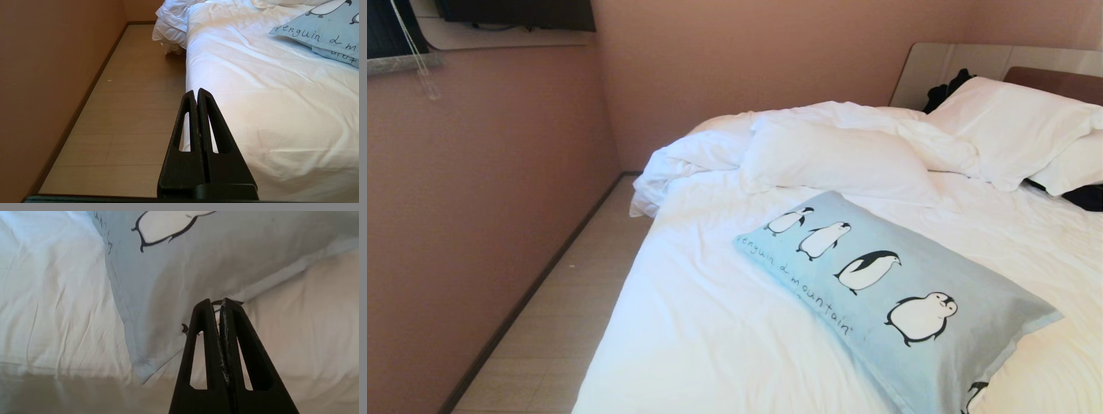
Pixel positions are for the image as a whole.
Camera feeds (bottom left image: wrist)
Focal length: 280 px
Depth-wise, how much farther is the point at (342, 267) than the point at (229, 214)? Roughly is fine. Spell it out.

four inches

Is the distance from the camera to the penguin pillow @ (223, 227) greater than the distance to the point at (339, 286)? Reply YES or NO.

NO

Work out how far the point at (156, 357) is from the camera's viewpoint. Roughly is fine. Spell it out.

twelve inches

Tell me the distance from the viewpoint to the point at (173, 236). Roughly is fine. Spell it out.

thirteen inches

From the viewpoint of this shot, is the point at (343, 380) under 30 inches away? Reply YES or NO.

YES

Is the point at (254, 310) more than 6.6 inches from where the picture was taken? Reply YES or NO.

YES

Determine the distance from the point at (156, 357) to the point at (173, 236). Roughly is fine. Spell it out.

six inches

